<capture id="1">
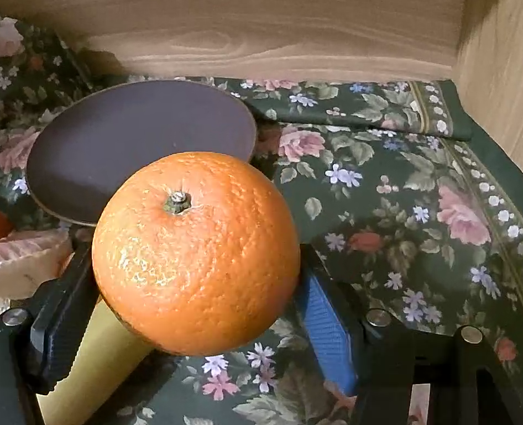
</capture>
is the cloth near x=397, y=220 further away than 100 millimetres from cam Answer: yes
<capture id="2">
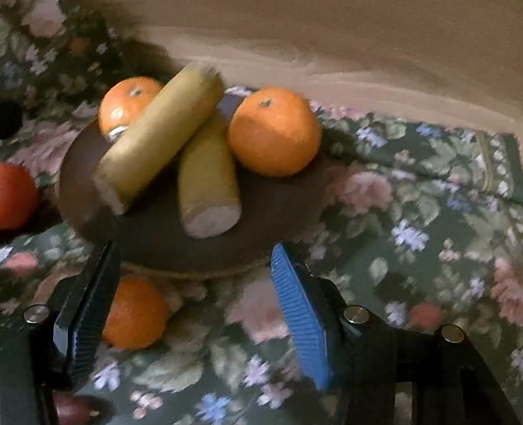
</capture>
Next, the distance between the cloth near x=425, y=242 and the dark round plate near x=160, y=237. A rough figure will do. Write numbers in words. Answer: one hundred eighty-six millimetres
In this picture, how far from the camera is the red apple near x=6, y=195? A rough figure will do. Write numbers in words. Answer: one hundred seventy-six millimetres
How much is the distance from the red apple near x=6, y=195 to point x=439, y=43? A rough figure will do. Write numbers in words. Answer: three hundred eighty millimetres
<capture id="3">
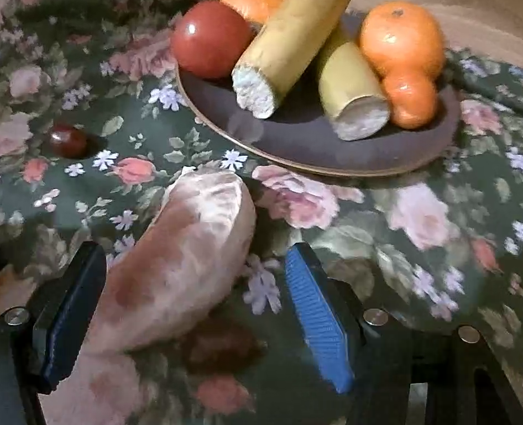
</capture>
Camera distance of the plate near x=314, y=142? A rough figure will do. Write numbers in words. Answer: one hundred eighty-seven millimetres
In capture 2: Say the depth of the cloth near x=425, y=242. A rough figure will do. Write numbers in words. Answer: two hundred thirty-two millimetres
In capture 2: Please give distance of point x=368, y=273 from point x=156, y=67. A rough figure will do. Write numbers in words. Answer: two hundred ninety-three millimetres
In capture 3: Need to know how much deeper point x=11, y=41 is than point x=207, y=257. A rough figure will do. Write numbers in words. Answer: one hundred ten millimetres
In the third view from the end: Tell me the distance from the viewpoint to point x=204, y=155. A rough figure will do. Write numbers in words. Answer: one hundred two millimetres
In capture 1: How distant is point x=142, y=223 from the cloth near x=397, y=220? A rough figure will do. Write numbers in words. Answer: one hundred ninety-four millimetres
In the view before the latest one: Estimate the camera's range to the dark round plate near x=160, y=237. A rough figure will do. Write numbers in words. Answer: two hundred five millimetres
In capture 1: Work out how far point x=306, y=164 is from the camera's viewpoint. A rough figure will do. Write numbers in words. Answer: two hundred sixty-eight millimetres
